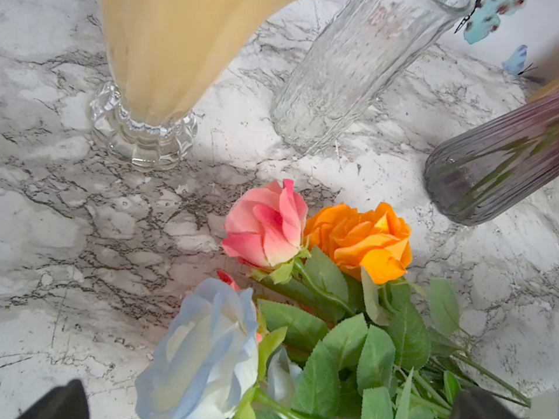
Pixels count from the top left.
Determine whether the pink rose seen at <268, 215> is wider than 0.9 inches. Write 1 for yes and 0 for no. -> 1
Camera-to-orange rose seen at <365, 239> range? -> The camera is 11.2 inches from the orange rose seen at <365, 239>.
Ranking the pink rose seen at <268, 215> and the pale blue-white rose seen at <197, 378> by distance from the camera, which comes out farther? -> the pink rose
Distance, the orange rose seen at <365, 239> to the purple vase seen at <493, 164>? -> Estimated: 8.3 inches.
